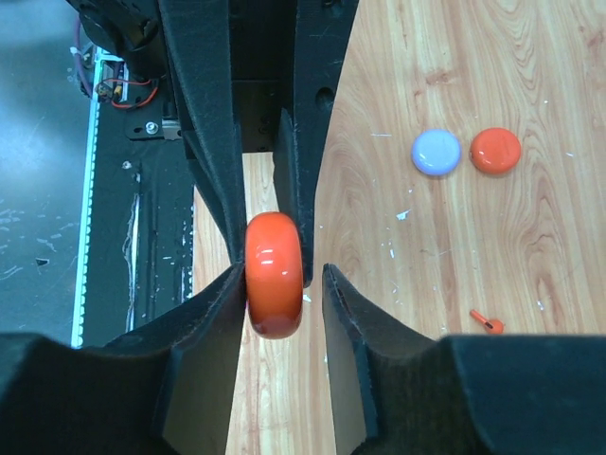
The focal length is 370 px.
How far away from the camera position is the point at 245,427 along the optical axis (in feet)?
1.173

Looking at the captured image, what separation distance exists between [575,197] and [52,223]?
57.0cm

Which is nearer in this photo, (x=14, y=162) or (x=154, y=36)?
(x=154, y=36)

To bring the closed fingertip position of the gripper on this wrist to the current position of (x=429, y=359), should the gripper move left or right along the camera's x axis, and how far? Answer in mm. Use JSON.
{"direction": "right", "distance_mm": 20}

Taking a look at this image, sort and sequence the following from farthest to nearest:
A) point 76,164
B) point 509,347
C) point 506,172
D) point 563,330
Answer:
point 76,164 → point 506,172 → point 563,330 → point 509,347

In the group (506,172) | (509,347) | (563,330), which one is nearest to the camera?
(509,347)

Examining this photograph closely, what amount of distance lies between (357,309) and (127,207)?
0.379 meters

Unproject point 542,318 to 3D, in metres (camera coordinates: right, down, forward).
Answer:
(0.238, 0.092, 0.359)

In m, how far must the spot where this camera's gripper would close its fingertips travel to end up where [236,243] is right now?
0.023

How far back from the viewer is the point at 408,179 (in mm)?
398

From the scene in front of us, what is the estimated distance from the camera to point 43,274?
0.401 metres

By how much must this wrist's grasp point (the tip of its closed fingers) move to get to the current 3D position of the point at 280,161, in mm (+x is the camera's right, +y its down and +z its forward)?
(-3, -49, 22)

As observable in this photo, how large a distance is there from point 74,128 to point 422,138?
1.322 ft

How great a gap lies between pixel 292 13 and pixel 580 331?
1.306ft

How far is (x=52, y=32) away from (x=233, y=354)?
0.542m

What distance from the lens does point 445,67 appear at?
0.422 meters

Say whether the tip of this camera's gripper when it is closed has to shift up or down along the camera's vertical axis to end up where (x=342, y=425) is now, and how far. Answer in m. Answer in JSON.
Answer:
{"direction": "down", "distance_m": 0.027}

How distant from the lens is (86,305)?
1.282 feet

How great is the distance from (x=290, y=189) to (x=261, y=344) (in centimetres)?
25.7

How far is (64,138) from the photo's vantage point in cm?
43.4

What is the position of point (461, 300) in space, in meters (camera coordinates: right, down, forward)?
(0.162, 0.075, 0.368)

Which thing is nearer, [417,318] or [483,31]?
[417,318]

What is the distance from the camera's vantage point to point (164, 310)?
38.7cm

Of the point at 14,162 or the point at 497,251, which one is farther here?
the point at 14,162

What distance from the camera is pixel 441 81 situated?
1.373ft

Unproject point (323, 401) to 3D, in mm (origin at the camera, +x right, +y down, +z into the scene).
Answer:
(23, 172, 359)

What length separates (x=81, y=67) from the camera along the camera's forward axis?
1.480 ft
